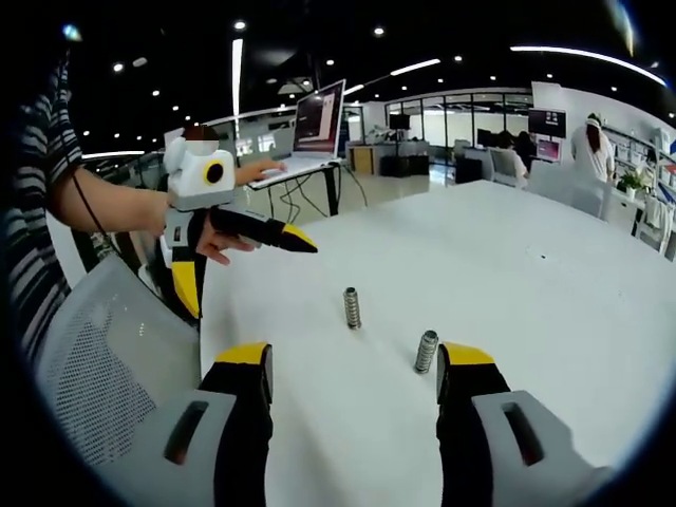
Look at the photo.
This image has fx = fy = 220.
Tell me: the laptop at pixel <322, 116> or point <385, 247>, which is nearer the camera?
point <385, 247>
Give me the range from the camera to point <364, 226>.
54.7 cm
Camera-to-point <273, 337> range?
25.5 cm
